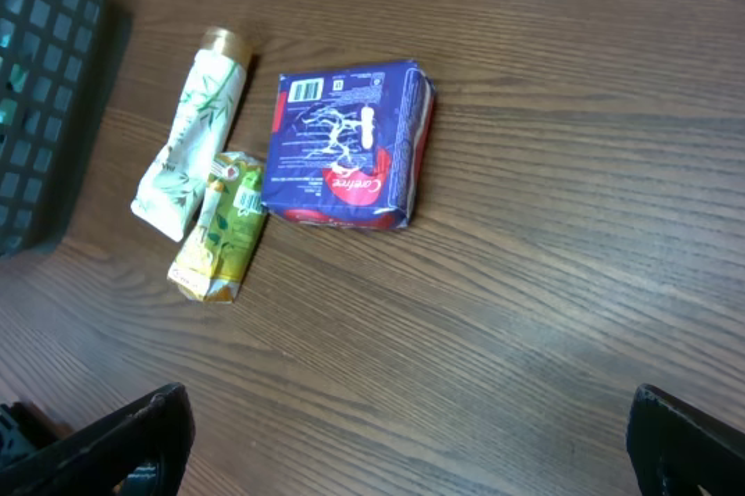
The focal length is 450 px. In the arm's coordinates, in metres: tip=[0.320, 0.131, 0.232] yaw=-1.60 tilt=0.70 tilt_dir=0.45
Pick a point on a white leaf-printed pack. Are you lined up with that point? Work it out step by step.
White leaf-printed pack: at (171, 184)
Spot straight below the gripper: (533, 351)
Offset right in the image ≈ -0.322 m
Offset up in the image ≈ 0.149 m
Image right, in the arm's axes = (cos(yaw), sin(yaw)) = (cos(-1.60), sin(-1.60)) = (-0.029, -1.000)
Image up, in the arm's axes = (-sin(yaw), cos(yaw)) = (1.000, -0.029)
Move = offset right * image right + offset up * image up = -0.322 * (-0.029, -1.000) + 0.149 * (1.000, -0.029) = (0.158, 0.318) m
New position = tip + move = (0.320, 0.131) + (0.158, 0.318) = (0.478, 0.449) m
Length of the move = sqrt(0.158^2 + 0.318^2) = 0.355 m
Lined up (within 0.02 m)? 0.355 >= 0.02, so no
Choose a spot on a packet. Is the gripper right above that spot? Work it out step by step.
Packet: at (209, 267)
Spot straight below the gripper: (533, 351)
Offset right in the image ≈ -0.270 m
Offset up in the image ≈ 0.067 m
Image right, in the arm's axes = (cos(yaw), sin(yaw)) = (cos(-1.60), sin(-1.60)) = (-0.029, -1.000)
Image up, in the arm's axes = (-sin(yaw), cos(yaw)) = (1.000, -0.029)
Move = offset right * image right + offset up * image up = -0.270 * (-0.029, -1.000) + 0.067 * (1.000, -0.029) = (0.075, 0.268) m
New position = tip + move = (0.320, 0.131) + (0.075, 0.268) = (0.395, 0.399) m
Length of the move = sqrt(0.075^2 + 0.268^2) = 0.278 m
Lined up (within 0.02 m)? 0.278 >= 0.02, so no
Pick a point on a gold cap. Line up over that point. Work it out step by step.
Gold cap: at (221, 39)
Spot straight below the gripper: (533, 351)
Offset right in the image ≈ -0.275 m
Offset up in the image ≈ 0.288 m
Image right, in the arm's axes = (cos(yaw), sin(yaw)) = (cos(-1.60), sin(-1.60)) = (-0.029, -1.000)
Image up, in the arm's axes = (-sin(yaw), cos(yaw)) = (1.000, -0.029)
Move = offset right * image right + offset up * image up = -0.275 * (-0.029, -1.000) + 0.288 * (1.000, -0.029) = (0.296, 0.267) m
New position = tip + move = (0.320, 0.131) + (0.296, 0.267) = (0.616, 0.398) m
Length of the move = sqrt(0.296^2 + 0.267^2) = 0.399 m
Lined up before moving (within 0.02 m)? 0.399 >= 0.02, so no
